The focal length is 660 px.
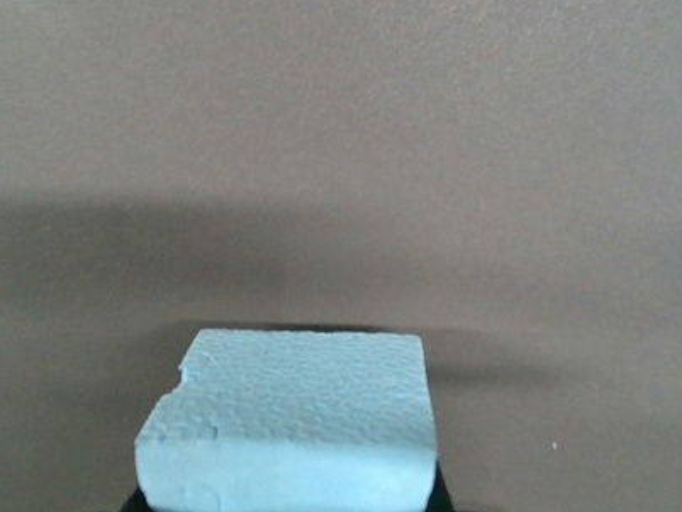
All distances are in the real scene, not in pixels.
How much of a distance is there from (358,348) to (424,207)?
4.9 centimetres

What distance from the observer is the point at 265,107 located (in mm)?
182

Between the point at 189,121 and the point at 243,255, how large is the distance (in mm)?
41

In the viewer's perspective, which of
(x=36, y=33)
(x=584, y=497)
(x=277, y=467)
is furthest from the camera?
(x=584, y=497)

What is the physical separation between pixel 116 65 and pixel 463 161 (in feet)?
0.33

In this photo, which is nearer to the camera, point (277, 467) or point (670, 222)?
point (277, 467)

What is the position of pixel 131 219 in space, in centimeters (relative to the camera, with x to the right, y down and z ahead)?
(-6.1, -1.1, 18.9)

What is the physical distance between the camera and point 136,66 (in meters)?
0.18

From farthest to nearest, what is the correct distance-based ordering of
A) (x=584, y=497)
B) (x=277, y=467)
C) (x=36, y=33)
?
(x=584, y=497) → (x=36, y=33) → (x=277, y=467)

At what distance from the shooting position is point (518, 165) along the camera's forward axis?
0.19 m

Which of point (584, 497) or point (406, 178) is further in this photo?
point (584, 497)

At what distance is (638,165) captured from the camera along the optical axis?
0.19 m

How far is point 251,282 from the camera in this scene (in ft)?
0.64

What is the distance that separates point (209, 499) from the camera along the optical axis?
0.12 m

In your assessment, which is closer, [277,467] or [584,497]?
[277,467]

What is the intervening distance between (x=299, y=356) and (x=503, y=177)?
0.08 meters

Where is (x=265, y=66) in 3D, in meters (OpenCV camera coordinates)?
(-0.021, -0.052, 0.179)

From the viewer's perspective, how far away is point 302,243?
0.19 m

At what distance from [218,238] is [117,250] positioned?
0.098 feet

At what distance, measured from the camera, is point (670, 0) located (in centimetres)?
17.7

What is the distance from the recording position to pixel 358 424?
0.411 feet

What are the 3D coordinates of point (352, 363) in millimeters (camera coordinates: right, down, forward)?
(3, 25, 154)

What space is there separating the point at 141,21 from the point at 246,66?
0.03 meters
